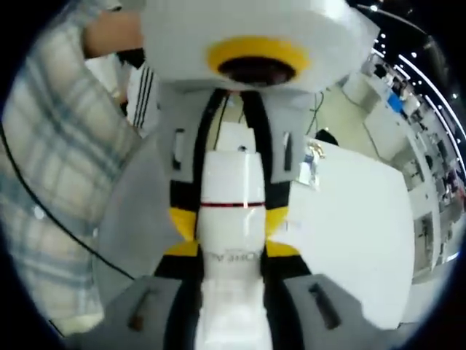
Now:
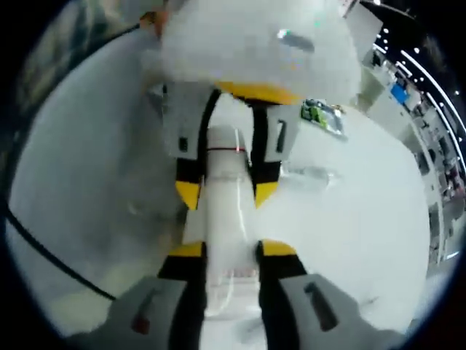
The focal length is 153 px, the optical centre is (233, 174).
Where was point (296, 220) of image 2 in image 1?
hidden
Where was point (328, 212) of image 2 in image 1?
hidden
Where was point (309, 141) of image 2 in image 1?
hidden
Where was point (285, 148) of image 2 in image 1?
moved
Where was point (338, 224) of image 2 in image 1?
hidden
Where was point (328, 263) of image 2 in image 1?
hidden
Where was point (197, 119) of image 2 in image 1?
moved
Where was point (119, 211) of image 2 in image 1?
[157, 247]
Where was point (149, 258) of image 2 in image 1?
hidden
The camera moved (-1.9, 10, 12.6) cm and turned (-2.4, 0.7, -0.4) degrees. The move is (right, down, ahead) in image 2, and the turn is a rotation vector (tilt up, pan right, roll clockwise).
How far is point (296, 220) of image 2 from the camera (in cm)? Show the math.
In image 1: hidden, so can't triangulate
Depth: about 18.4 cm
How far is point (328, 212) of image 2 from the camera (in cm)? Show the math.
In image 1: hidden, so can't triangulate
Depth: about 19.4 cm
